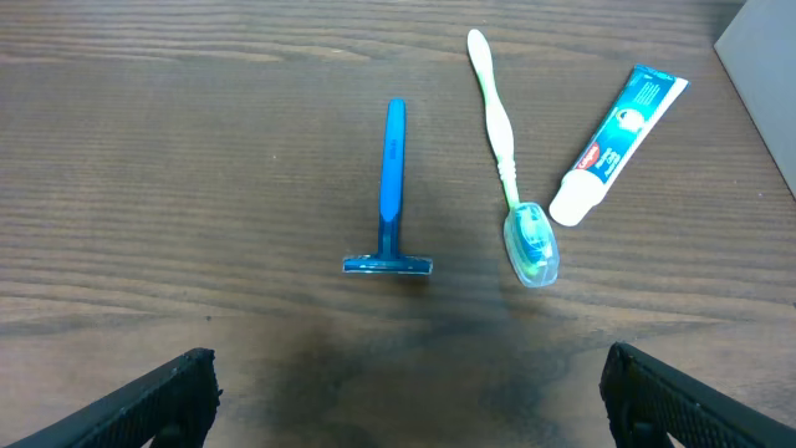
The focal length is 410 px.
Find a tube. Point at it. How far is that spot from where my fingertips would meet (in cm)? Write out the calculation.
Where the fingertips would meet: pixel (396, 367), depth ≈ 9.5 cm
Tube: pixel (653, 88), depth ≈ 24.0 cm
Forward = object depth − fingertip depth = 24.0 − 9.5 = 14.5 cm
Right of the fingertips ≈ 15.3 cm
Down from the fingertips ≈ -11.5 cm
Distance = √(forward² + right² + down²) = √(14.5² + 15.3² + (-11.5)²) = 24.0 cm
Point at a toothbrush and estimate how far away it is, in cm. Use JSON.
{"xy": [531, 248], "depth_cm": 18.3}
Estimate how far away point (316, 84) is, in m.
0.266
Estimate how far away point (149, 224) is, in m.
0.215
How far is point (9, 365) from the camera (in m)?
0.180
